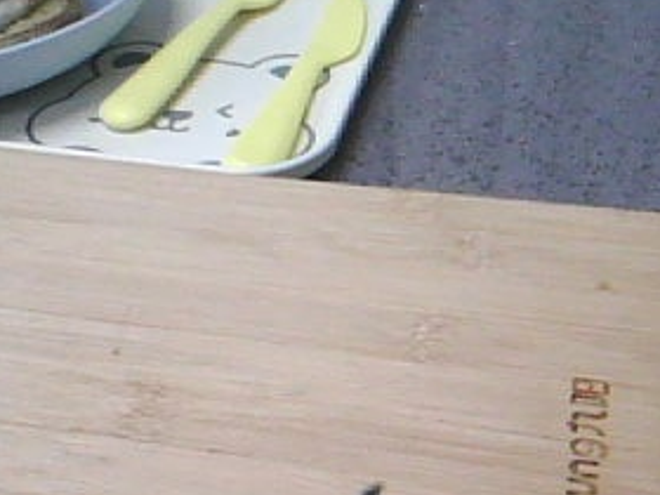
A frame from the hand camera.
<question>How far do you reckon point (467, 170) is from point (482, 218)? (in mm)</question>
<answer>approximately 58 mm</answer>
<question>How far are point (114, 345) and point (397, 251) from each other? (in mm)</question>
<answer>approximately 94 mm</answer>
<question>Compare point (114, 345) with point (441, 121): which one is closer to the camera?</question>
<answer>point (114, 345)</answer>
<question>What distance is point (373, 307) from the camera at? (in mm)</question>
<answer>approximately 345 mm</answer>
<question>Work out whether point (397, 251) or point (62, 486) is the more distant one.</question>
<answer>point (397, 251)</answer>
